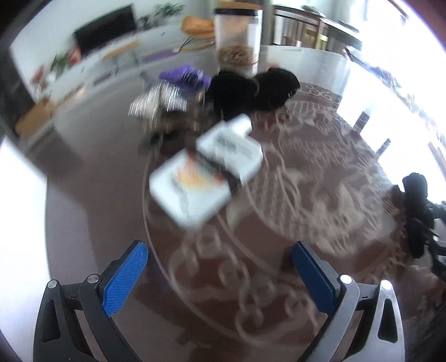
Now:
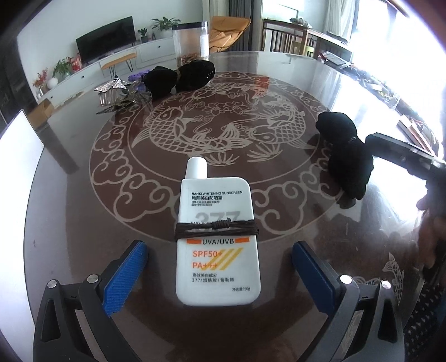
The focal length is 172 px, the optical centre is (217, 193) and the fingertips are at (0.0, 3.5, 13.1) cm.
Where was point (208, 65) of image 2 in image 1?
[292, 77]
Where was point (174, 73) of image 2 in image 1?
[251, 86]
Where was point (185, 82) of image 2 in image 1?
[266, 99]
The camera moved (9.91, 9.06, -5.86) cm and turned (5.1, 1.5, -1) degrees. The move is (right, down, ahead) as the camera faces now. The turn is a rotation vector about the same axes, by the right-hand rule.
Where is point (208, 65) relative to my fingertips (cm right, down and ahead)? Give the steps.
Same point in image 1: (292, 77)
Lens distortion: too large to triangulate
Depth by eye ≈ 22.1 cm
Right of the camera ≈ -1.5 cm
Down from the camera ≈ -20.7 cm
From the fingertips = (right, down, depth) − fingertips = (-1.5, -20.7, 22.1) − (0.0, 3.5, 13.1) = (-1.5, -24.2, 9.0) cm
Between the fingers? no
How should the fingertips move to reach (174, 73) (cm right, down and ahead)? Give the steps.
Same point in image 1: (251, 86)
Lens distortion: too large to triangulate
Depth by eye ≈ 21.1 cm
Right of the camera ≈ -6.7 cm
Down from the camera ≈ -18.3 cm
From the fingertips = (right, down, depth) − fingertips = (-6.7, -18.3, 21.1) − (0.0, 3.5, 13.1) = (-6.7, -21.8, 8.0) cm
Between the fingers? no
